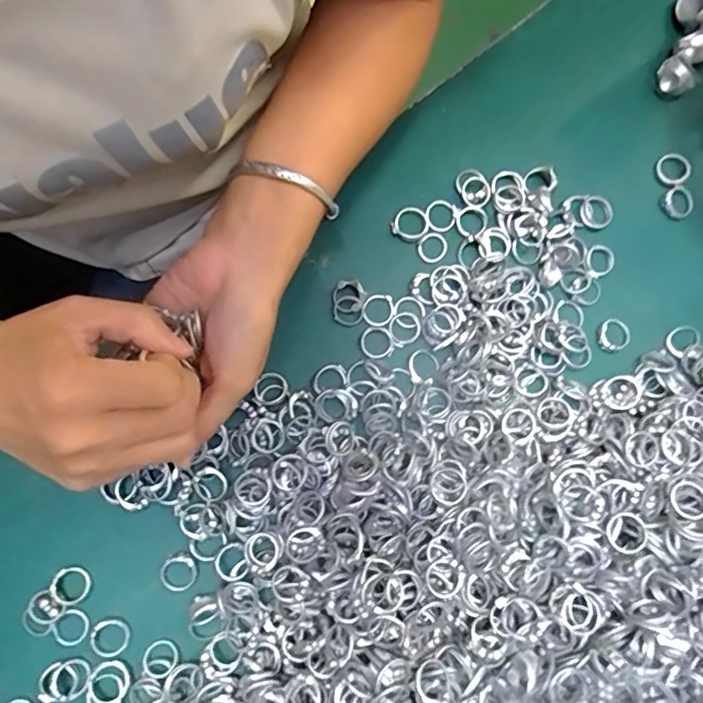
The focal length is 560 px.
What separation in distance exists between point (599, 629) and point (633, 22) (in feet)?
1.33

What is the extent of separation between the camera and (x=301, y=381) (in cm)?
35.1

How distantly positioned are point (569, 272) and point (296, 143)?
0.636ft

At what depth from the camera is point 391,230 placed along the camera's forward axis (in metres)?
0.37

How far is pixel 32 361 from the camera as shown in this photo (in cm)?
22.7

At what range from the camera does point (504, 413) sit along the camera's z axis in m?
0.34

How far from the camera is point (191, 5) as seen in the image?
20.8 centimetres

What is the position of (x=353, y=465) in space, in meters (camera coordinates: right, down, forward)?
(0.001, 0.068, 0.337)

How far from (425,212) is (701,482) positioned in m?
0.23

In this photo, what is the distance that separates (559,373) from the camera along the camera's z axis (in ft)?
1.19

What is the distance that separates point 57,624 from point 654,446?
35.8 centimetres

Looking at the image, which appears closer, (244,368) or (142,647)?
(244,368)

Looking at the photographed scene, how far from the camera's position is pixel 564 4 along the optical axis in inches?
15.68

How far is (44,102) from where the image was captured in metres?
0.22

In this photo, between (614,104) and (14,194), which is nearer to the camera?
(14,194)

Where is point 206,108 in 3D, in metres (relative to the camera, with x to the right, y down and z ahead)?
(-0.065, -0.109, 0.252)

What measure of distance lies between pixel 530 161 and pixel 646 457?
7.92 inches

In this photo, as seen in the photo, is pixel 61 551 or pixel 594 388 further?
pixel 594 388

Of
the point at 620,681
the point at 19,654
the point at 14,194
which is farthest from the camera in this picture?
the point at 19,654

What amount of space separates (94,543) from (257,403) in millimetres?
124

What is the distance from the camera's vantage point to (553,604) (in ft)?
1.02

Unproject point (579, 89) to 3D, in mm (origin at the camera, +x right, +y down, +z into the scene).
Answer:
(160, -184, 395)

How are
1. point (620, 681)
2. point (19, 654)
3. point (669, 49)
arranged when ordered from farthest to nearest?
point (669, 49)
point (19, 654)
point (620, 681)
